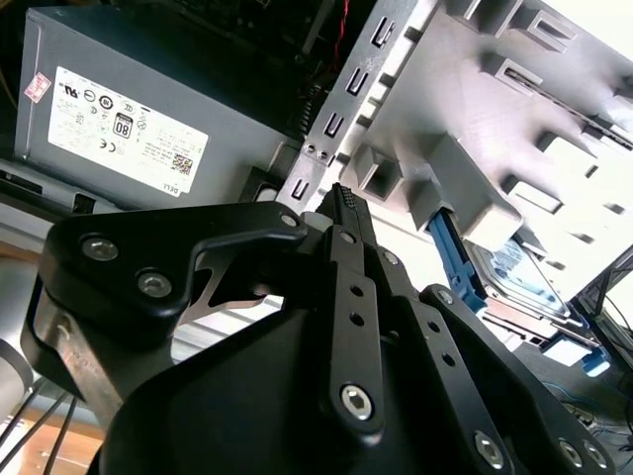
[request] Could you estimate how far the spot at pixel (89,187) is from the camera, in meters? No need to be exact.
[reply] 0.22
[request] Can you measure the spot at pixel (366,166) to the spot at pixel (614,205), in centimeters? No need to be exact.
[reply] 26
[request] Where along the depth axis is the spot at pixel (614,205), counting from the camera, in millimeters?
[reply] 383
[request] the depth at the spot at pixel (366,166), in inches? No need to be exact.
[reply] 13
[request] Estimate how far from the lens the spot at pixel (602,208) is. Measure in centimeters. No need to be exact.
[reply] 39
